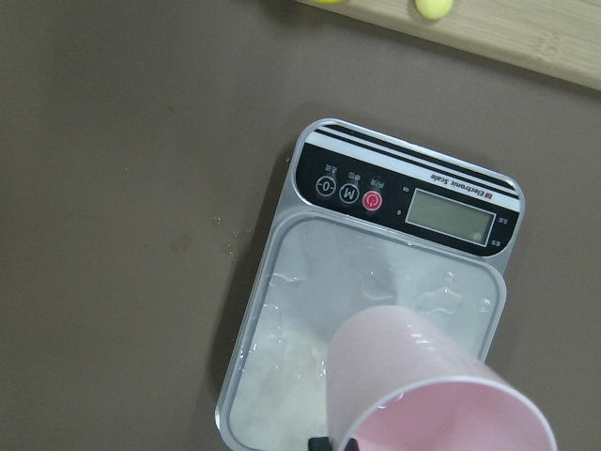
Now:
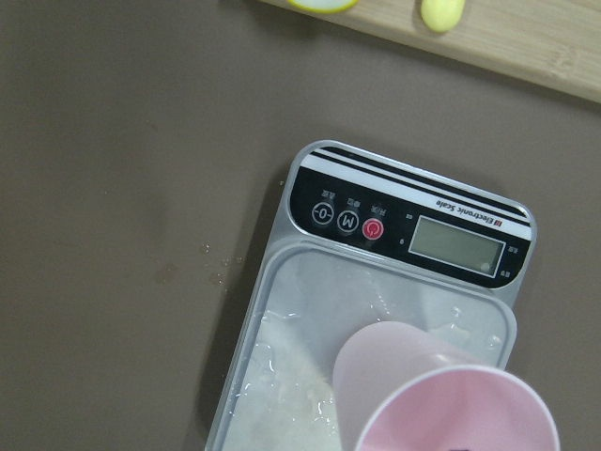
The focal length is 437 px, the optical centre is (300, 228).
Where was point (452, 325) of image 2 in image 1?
[446, 289]
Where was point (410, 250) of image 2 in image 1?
[407, 220]
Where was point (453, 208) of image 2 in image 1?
[446, 181]
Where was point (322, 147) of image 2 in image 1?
[325, 125]
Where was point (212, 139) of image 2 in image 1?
[224, 119]
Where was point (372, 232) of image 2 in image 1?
[371, 203]
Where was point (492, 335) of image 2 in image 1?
[484, 299]
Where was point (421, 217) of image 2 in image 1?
[417, 190]
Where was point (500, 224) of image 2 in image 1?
[490, 196]
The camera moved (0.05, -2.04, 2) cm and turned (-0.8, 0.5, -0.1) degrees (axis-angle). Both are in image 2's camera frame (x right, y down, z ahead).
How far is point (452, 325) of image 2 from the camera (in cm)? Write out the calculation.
Match in image 1: (446, 289)
Lens distortion: small
With the camera's turn undone = (446, 289) rotated by (0.8, -0.5, 0.1) degrees = (441, 283)
Disparity in y = 283 − 325 = -42 px
Pixels from centre = 283 − 228 = 55 px
Depth = (focal length × move down − pixels from centre × move ahead) / disparity = (437 × (-2.04) − 55 × 2) / (-42) = (-891.48 − 110) / (-42) = -1001.48 / (-42) = 23.8 cm
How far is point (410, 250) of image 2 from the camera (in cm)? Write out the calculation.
Match in image 1: (407, 220)
Lens distortion: small
With the camera's turn undone = (407, 220) rotated by (0.8, -0.5, 0.1) degrees = (403, 214)
Disparity in y = 214 − 250 = -36 px
Pixels from centre = 214 − 228 = -14 px
Depth = (focal length × move down − pixels from centre × move ahead) / disparity = (437 × (-2.04) − (-14) × 2) / (-36) = (-891.48 − (-28)) / (-36) = -863.48 / (-36) = 24.0 cm
